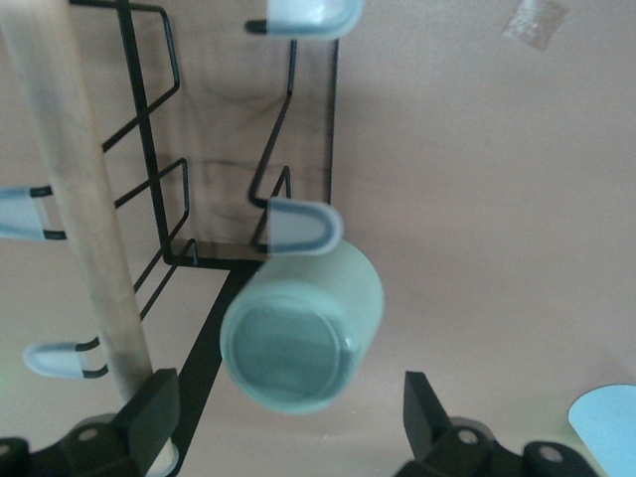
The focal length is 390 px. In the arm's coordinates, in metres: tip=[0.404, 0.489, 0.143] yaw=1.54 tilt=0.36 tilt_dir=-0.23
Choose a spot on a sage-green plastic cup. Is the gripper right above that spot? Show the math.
Sage-green plastic cup: pixel (299, 328)
Where the gripper would land: (297, 366)
Offset right in the image ≈ 0.001 m
Offset up in the image ≈ 0.018 m
Image right, in the arm's axes = (cos(yaw), sin(yaw)) = (cos(1.54), sin(1.54)) = (0.031, 1.000)
Image up, in the arm's axes = (-sin(yaw), cos(yaw)) = (-1.000, 0.031)
Move = offset right · image right + offset up · image up = 0.001 · (0.031, 1.000) + 0.018 · (-1.000, 0.031) = (-0.018, 0.002) m
Goal = tip + move = (0.404, 0.489) + (-0.018, 0.002) = (0.386, 0.491) m
Distance to move = √((-0.018)² + 0.002²) = 0.018 m
Lined up (within 0.02 m)? 0.018 < 0.02, so yes
